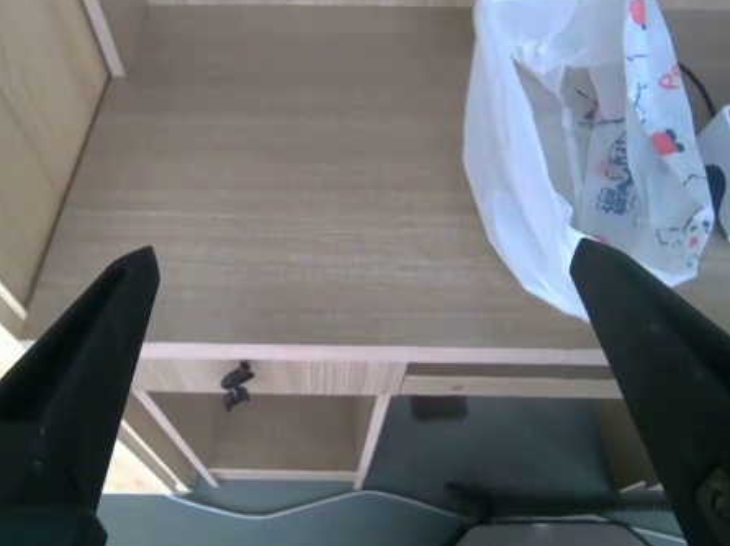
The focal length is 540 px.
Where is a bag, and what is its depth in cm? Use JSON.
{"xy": [575, 162], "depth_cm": 52.0}
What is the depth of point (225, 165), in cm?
51.9
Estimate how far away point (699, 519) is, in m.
0.086
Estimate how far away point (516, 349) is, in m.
0.415
